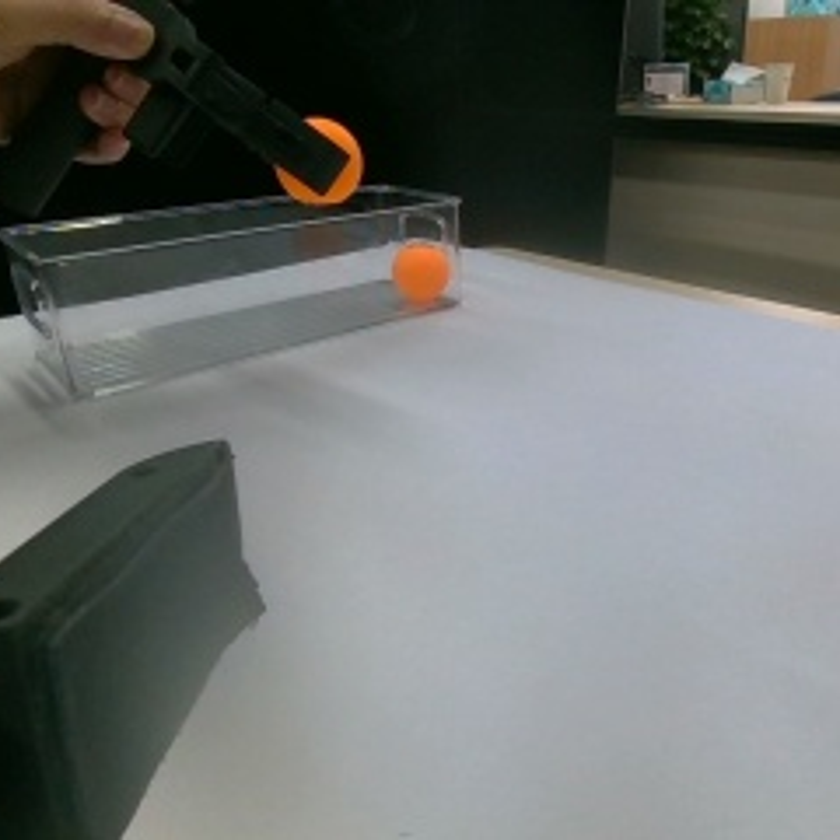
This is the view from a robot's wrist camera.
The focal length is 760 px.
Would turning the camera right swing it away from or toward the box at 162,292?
away from
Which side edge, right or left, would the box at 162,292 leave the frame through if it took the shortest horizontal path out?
left
